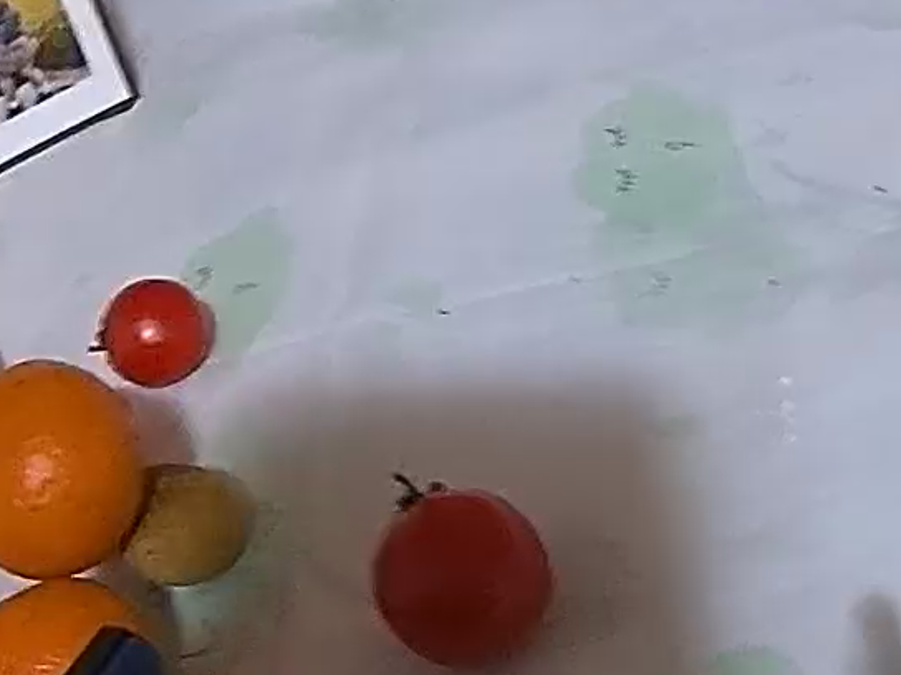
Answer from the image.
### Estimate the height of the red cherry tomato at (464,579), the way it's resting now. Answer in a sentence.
As it sits, the red cherry tomato at (464,579) is 2.3 cm tall.

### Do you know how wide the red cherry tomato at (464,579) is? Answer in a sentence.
The red cherry tomato at (464,579) is approximately 2.8 cm in width.

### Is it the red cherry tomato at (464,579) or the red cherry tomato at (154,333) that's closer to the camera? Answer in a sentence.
Checking the red cherry tomato at (464,579) against the red cherry tomato at (154,333), the one with less depth is the red cherry tomato at (464,579).

